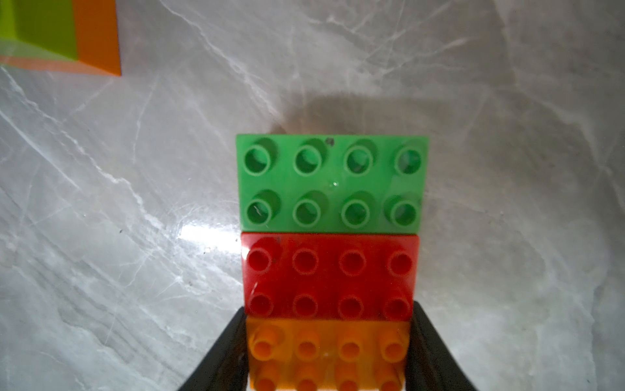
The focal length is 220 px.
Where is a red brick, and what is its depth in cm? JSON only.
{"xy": [329, 277], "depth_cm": 7.7}
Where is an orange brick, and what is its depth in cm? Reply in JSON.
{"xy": [327, 351], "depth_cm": 8.1}
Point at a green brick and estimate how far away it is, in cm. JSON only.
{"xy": [333, 185], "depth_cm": 7.2}
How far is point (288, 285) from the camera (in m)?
0.078
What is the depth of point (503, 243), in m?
0.116
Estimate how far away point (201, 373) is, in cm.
6.4
